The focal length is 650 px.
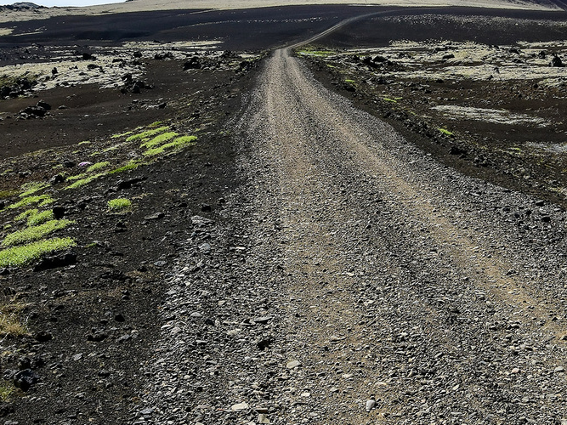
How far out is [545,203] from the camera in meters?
21.3

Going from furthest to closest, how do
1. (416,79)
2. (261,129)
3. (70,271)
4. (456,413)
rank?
(416,79) → (261,129) → (70,271) → (456,413)

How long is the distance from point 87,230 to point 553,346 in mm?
15806

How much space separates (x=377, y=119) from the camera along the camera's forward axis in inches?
1557

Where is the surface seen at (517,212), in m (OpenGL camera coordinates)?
(7.66, -0.03, -20.33)

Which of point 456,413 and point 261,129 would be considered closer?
point 456,413

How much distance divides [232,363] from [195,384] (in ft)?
2.82

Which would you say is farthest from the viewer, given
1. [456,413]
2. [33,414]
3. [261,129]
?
[261,129]

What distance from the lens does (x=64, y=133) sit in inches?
2044

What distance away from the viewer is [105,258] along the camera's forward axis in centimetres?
2008

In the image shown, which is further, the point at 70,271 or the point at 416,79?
the point at 416,79

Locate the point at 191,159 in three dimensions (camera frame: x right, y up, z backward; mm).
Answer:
(-4039, 2574, -32005)

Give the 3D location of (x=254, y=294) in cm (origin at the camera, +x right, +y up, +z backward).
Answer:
(-57, -193, -1628)

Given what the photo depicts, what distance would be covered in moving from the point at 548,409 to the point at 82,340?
9.81m

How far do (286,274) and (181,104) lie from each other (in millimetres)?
40967

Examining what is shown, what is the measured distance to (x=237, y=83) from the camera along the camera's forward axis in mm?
63347

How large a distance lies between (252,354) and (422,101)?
147 ft

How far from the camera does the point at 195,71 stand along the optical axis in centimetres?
7933

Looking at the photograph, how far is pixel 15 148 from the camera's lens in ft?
159

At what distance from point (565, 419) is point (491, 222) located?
10015mm

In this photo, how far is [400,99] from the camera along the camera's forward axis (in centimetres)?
5435

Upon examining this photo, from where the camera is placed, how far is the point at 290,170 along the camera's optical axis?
91.9 feet

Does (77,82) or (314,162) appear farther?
(77,82)
